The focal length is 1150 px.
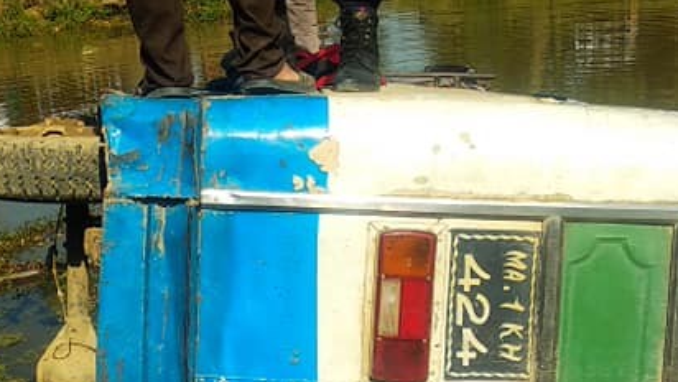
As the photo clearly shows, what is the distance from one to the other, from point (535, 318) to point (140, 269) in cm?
77

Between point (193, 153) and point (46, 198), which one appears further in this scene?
point (46, 198)

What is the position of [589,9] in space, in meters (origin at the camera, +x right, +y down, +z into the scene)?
(3.31, -2.42, 16.12)

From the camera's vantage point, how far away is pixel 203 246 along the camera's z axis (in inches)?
88.0

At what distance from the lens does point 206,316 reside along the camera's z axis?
2.24 metres

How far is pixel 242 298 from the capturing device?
223 cm

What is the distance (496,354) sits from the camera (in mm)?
2234

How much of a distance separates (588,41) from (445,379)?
34.2 feet

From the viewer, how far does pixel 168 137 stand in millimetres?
2258

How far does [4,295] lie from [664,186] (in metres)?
4.44

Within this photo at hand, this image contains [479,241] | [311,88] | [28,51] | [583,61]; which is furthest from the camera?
[28,51]

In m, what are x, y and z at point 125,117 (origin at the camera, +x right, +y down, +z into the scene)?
(-0.42, -0.15, 2.27)

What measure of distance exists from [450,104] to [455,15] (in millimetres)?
14755

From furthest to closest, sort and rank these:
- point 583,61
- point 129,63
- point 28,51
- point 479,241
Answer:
point 28,51 → point 129,63 → point 583,61 → point 479,241

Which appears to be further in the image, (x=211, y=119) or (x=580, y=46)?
(x=580, y=46)

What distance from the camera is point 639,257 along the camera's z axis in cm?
222

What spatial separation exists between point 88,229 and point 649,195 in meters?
1.40

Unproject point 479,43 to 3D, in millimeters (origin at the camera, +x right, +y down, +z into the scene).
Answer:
(1490, -1581, 12820)

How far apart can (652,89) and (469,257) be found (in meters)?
7.10

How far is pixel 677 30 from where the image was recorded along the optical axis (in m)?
12.7

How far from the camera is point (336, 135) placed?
2.22m

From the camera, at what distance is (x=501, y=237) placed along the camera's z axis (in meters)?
2.20

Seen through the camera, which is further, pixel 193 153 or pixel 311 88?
pixel 311 88
